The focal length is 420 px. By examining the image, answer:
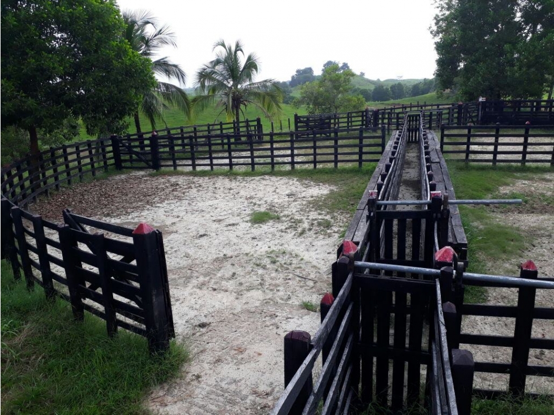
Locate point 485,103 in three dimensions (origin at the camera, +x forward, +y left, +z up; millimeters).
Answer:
(24719, -12338, 6135)

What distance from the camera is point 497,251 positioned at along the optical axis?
255 inches

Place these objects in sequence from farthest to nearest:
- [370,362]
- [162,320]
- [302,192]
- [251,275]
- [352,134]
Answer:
1. [352,134]
2. [302,192]
3. [251,275]
4. [162,320]
5. [370,362]

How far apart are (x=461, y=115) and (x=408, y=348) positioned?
23.8 m

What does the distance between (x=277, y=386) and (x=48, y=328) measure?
2.49 m

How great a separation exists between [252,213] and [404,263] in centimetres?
511

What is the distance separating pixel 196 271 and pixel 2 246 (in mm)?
2800

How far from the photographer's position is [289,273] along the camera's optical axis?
5984 mm

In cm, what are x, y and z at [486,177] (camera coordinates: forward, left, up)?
(1186, -595, 84)

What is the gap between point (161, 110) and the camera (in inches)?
791

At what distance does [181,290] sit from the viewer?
5590 mm

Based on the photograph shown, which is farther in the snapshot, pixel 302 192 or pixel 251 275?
pixel 302 192

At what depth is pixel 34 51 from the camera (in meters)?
9.91

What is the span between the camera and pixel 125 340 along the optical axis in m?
4.04

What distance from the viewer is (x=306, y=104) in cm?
3634

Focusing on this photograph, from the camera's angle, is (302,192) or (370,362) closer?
(370,362)

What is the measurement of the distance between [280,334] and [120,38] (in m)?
11.3

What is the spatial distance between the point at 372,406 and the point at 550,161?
12.8 metres

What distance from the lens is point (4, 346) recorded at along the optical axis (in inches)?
159

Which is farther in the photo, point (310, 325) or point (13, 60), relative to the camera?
point (13, 60)

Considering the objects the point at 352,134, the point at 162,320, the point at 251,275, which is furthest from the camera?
the point at 352,134

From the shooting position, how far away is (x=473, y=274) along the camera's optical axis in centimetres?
279

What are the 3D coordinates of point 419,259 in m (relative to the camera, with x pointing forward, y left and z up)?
(4.44, -1.51, -0.56)
